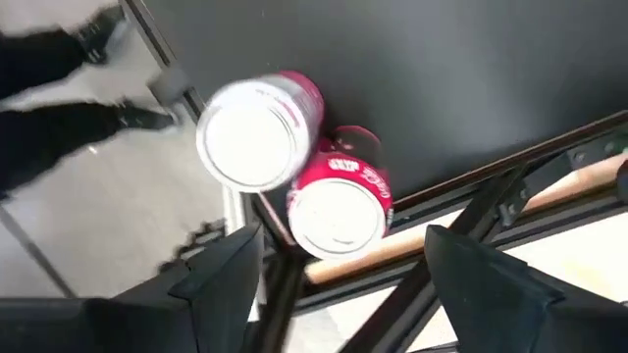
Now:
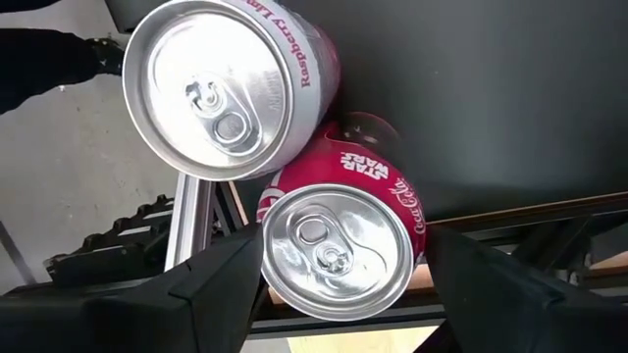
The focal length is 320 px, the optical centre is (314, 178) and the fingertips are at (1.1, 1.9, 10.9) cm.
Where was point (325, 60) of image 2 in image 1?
[307, 104]
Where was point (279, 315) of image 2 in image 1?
[318, 290]
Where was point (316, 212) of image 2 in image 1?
[320, 196]
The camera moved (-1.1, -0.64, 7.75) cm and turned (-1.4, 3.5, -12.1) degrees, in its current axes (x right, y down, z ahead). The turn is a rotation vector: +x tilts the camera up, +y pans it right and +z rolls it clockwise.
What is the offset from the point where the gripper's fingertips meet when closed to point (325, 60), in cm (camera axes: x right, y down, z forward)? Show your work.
Match in image 1: (307, 104)
Lens distortion: small
Corrected for the turn = (307, 104) rotated by (1.4, -3.5, 12.1) degrees = (304, 94)
Parallax in y = 94 − 60 = 34 px
Pixels from centre = 94 − 178 = -84 px
Depth = (focal length × move down − pixels from centre × move ahead) / parallax = (320 × (-0.64) − (-84) × 7.75) / 34 = (-204.8 − (-651)) / 34 = 446.2 / 34 = 13.1 cm
Right of the camera = (x − centre x) × depth / focal length = (325 − 314) × 13.1 / 320 = 0.5 cm
Down from the camera = (y − centre y) × depth / focal length = (60 − 178) × 13.1 / 320 = -4.8 cm
From the fingertips = (right, down, depth) − fingertips = (0.5, -4.8, 13.1) − (1.1, 1.9, 10.9) = (-0.6, -6.7, 2.2) cm
Would the fingertips close on that exact spot? no
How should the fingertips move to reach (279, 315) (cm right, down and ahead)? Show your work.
Match in image 1: (318, 290)
Lens distortion: small
Corrected for the turn = (318, 290) rotated by (1.4, -3.5, 12.1) degrees = (276, 278)
Parallax in y = 278 − 315 = -37 px
Pixels from centre = 278 − 178 = 100 px
Depth = (focal length × move down − pixels from centre × move ahead) / parallax = (320 × (-0.64) − 100 × 7.75) / (-37) = (-204.8 − 775) / (-37) = -979.8 / (-37) = 26.5 cm
Right of the camera = (x − centre x) × depth / focal length = (279 − 314) × 26.5 / 320 = -2.9 cm
Down from the camera = (y − centre y) × depth / focal length = (315 − 178) × 26.5 / 320 = 11.3 cm
From the fingertips = (right, down, depth) − fingertips = (-2.9, 11.3, 26.5) − (1.1, 1.9, 10.9) = (-4.0, 9.4, 15.6) cm
Would the fingertips close on that exact spot? no
